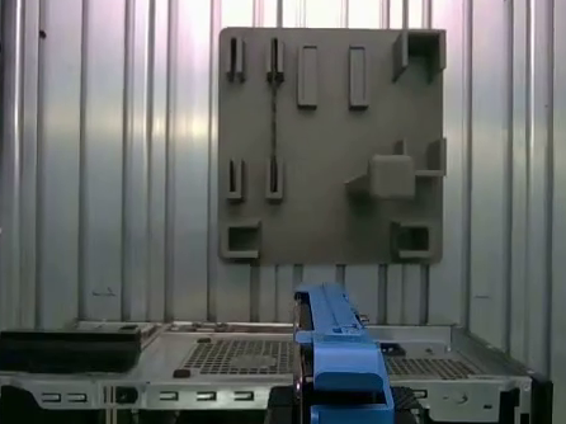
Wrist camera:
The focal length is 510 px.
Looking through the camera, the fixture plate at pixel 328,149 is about forty-six centimetres away.
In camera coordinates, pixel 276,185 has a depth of forty-five centimetres.
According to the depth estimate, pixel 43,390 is thirty centimetres from the camera.
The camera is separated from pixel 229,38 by forty-four centimetres.
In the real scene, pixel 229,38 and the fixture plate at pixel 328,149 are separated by thirteen centimetres, point to point.
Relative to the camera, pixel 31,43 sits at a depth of forty-eight centimetres.
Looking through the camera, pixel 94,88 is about forty-eight centimetres away.
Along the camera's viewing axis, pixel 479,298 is forty-seven centimetres out.
